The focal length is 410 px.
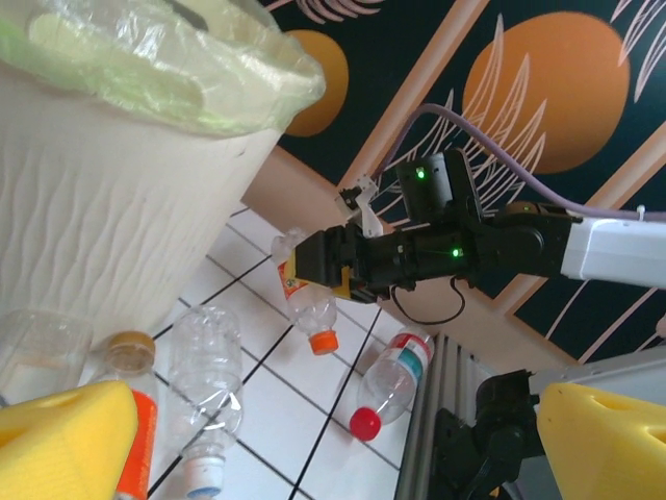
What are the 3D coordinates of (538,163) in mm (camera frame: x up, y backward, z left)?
(142, -650, -330)

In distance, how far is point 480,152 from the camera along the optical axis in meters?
0.67

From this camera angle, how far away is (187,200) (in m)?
0.30

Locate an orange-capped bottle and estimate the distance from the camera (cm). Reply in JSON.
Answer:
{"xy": [312, 302], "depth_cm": 45.8}

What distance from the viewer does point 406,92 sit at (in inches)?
26.73

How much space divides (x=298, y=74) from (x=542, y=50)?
19.42 inches

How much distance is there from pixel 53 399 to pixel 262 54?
0.23 m

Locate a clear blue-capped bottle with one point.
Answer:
(203, 385)

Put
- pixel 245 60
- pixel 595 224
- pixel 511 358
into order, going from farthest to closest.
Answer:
1. pixel 511 358
2. pixel 595 224
3. pixel 245 60

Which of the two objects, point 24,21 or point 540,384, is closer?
point 24,21

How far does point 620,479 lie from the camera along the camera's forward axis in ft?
0.23

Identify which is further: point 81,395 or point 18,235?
point 18,235

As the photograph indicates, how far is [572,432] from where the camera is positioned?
0.08 metres

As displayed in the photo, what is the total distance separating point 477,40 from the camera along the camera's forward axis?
624 millimetres

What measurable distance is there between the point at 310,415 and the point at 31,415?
413mm

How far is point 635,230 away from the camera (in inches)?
13.26

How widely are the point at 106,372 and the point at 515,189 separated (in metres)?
0.62

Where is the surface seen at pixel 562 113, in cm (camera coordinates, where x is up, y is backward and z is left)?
(21.1, -61.9, -35.1)

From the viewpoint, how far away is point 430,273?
1.355 feet
